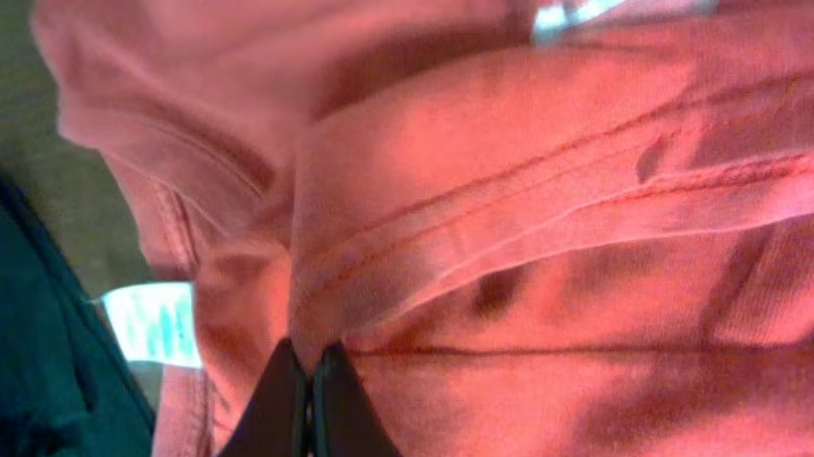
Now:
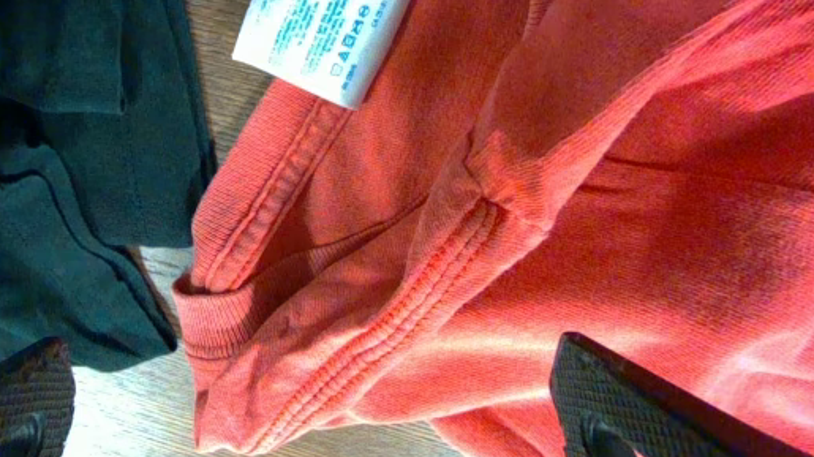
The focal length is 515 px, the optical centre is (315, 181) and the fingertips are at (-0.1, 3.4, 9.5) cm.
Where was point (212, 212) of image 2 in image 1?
out of view
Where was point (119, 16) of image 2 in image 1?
[70, 355]
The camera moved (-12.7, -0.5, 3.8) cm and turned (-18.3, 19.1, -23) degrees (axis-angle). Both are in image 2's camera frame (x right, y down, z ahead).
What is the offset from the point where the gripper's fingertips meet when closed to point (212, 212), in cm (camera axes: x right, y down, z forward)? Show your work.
In image 1: out of view, so can't triangulate
Estimated depth ≈ 15.0 cm
Right of the camera = (x − centre x) × depth ÷ focal length = (212 − 315) × 15.0 ÷ 515 = -3.0 cm
Down from the camera = (y − centre y) × depth ÷ focal length = (212 − 181) × 15.0 ÷ 515 = 0.9 cm
From the fingertips = (right, down, depth) − fingertips = (-3.0, 0.9, 15.0) − (-0.1, 3.4, 9.5) = (-2.9, -2.5, 5.5) cm
Would closing now pinch that exact spot? no
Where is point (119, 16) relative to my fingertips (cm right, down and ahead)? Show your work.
In image 1: (70, 355)
Lens distortion: small
Corrected for the turn = (70, 355) rotated by (18.3, -19.1, 23) degrees = (-207, 36)
Shift in x = -207 − 119 = -326 px
Pixels from centre = -207 − 315 = -522 px
Depth = (focal length × move right − pixels from centre × move ahead) ÷ shift = (515 × (-12.7) − (-522) × 3.8) ÷ (-326) = (-6540.5 − (-1983.6)) ÷ (-326) = -4556.9 ÷ (-326) = 14.0 cm
Right of the camera = (x − centre x) × depth ÷ focal length = (119 − 315) × 14.0 ÷ 515 = -5.3 cm
Down from the camera = (y − centre y) × depth ÷ focal length = (16 − 181) × 14.0 ÷ 515 = -4.5 cm
From the fingertips = (right, down, depth) − fingertips = (-5.3, -4.5, 14.0) − (-0.1, 3.4, 9.5) = (-5.2, -7.9, 4.5) cm
Would closing now pinch that exact spot? no
